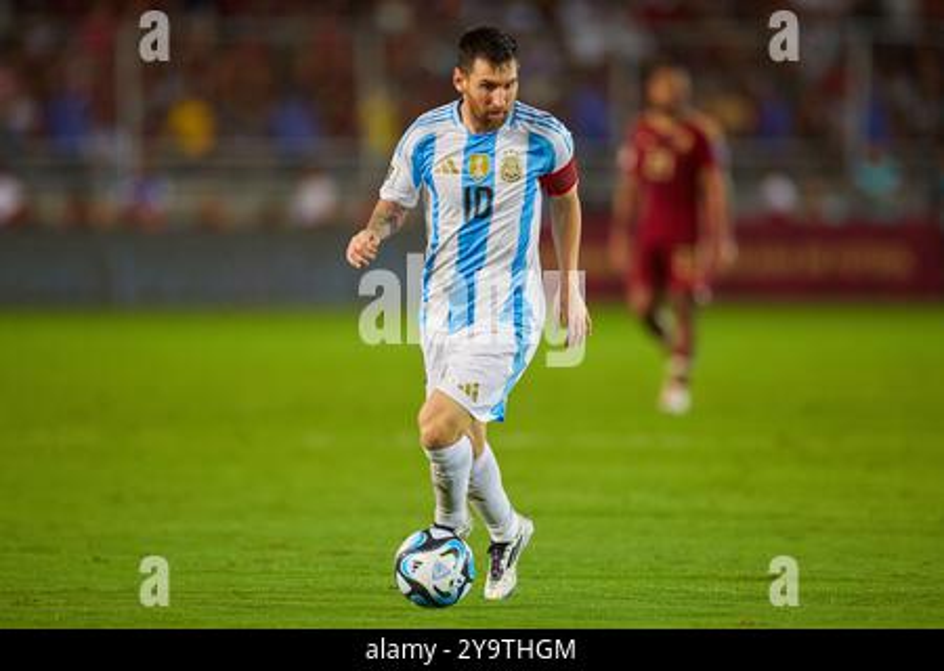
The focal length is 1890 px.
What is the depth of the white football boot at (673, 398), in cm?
1563.3
